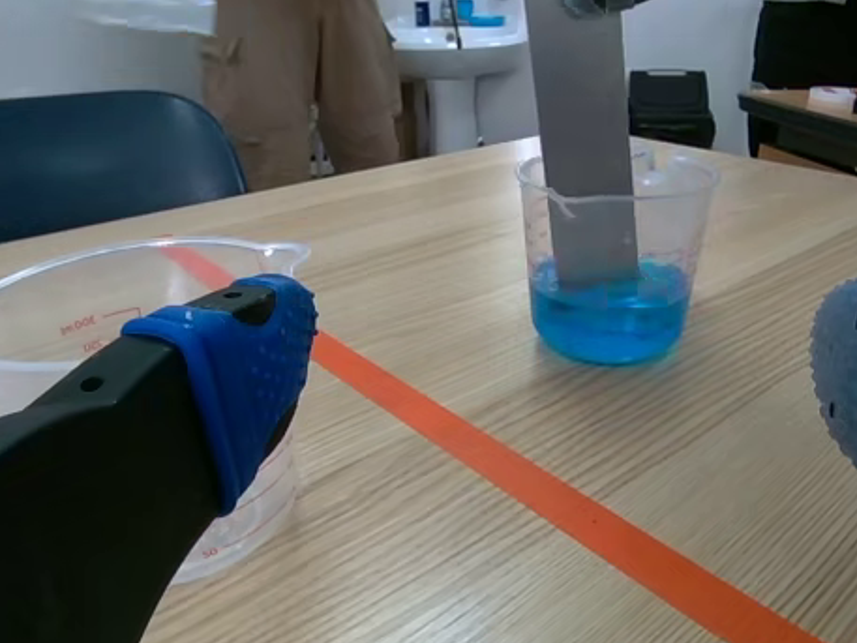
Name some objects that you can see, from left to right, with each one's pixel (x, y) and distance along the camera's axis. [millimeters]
1. white sink: [422, 53]; 2196 mm
2. beaker with blue liquid: [612, 276]; 322 mm
3. black case: [672, 107]; 2172 mm
4. white tape roll: [844, 98]; 914 mm

